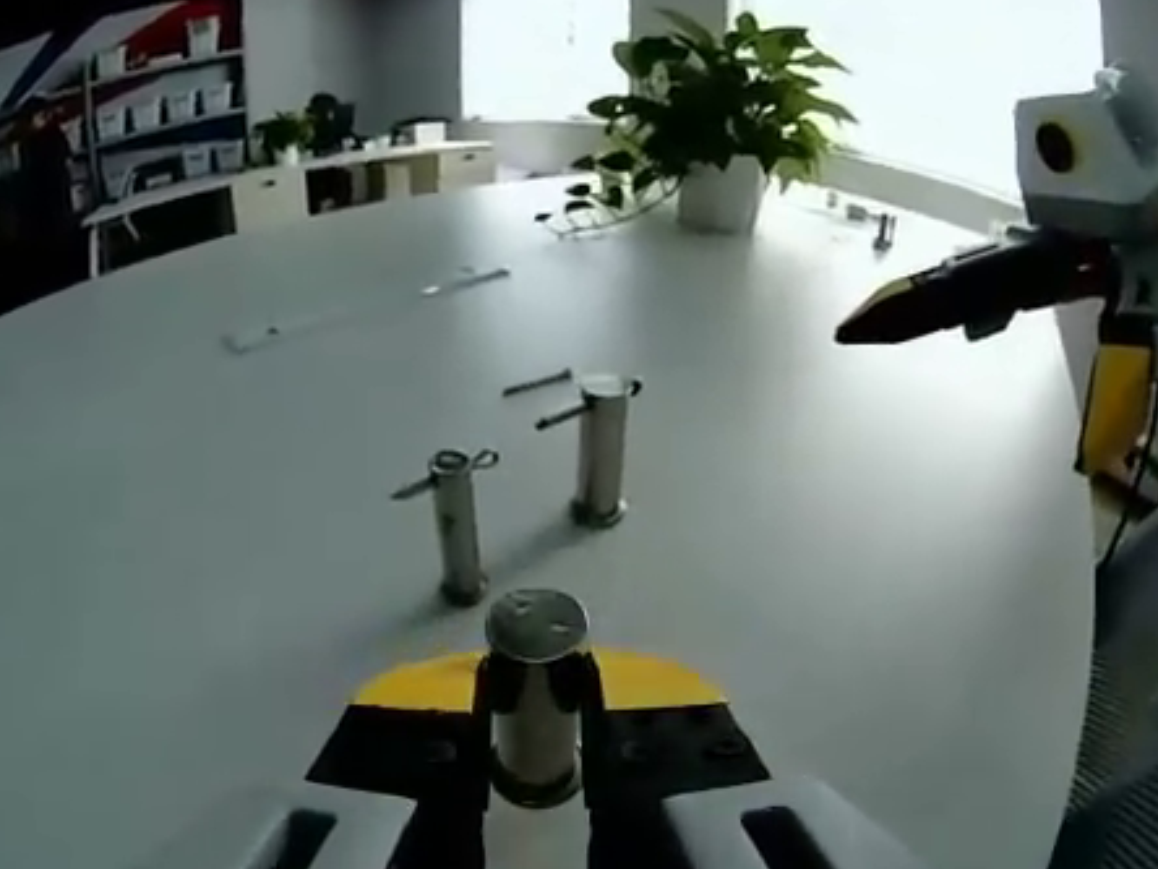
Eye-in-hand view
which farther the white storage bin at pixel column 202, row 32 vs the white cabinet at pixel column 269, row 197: the white storage bin
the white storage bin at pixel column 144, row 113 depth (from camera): 3.395 m
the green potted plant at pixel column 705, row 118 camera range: 0.680 m
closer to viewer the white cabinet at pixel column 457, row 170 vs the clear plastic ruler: the clear plastic ruler
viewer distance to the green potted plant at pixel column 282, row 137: 2.718 m
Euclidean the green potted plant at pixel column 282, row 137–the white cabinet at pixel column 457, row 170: 1.082 m
